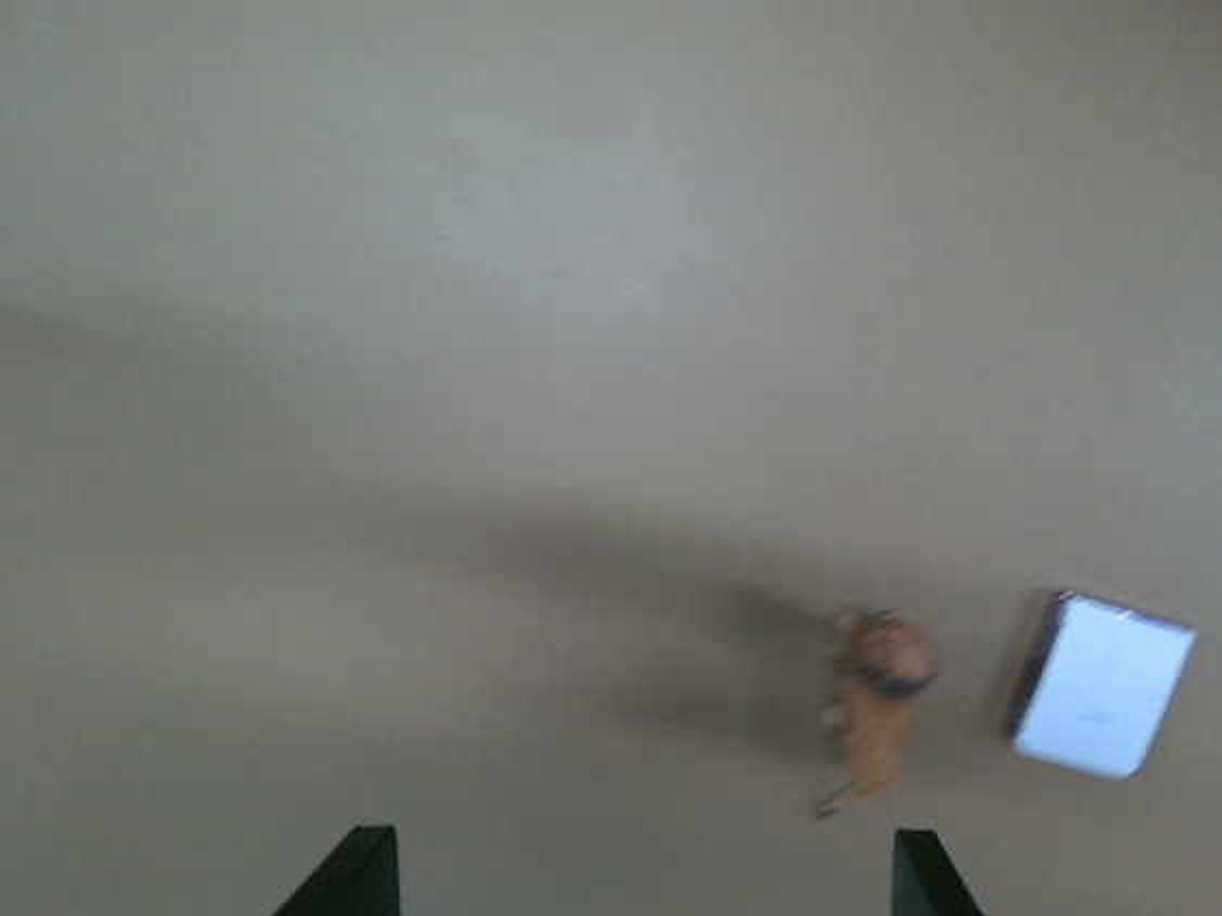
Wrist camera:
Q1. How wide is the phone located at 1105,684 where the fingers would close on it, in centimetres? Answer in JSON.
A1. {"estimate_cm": 8.0}

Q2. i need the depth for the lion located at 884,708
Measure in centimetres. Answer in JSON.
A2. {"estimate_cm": 39.6}

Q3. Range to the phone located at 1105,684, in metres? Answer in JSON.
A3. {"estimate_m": 0.438}

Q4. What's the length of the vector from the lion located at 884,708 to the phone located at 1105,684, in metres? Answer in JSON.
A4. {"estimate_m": 0.133}

